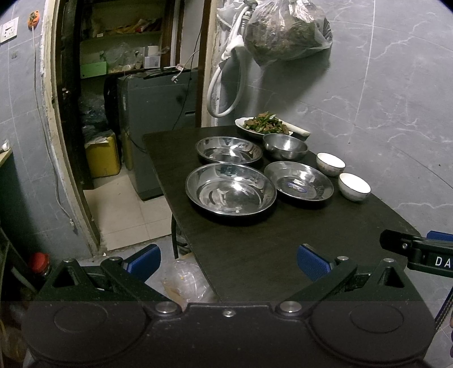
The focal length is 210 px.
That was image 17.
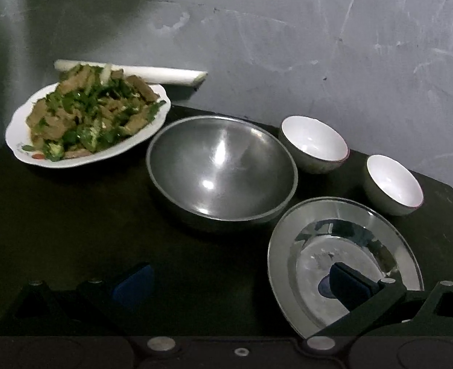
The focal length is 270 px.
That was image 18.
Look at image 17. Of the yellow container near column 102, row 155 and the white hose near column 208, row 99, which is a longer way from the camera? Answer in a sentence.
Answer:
The yellow container is farther.
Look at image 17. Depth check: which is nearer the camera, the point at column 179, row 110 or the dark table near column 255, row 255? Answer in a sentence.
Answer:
The dark table near column 255, row 255 is closer.
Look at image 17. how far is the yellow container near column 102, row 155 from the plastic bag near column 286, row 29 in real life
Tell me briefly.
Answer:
Close to 62.0 inches.
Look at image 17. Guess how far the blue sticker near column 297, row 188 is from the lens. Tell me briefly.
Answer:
Looks like 17.8 inches.
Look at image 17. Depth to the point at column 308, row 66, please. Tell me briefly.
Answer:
Somewhere near 21.9 inches.
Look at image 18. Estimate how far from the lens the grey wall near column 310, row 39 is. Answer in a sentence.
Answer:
That's 10.9 inches.
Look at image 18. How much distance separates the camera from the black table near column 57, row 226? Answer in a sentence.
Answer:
It's roughly 8.1 inches from the lens.
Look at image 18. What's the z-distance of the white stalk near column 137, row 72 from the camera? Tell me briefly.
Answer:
Depth: 12.2 inches.
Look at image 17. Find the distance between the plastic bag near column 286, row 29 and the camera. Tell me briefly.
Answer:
17.2 inches, roughly.
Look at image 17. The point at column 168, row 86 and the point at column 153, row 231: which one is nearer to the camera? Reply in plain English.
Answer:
The point at column 168, row 86, by the look of it.
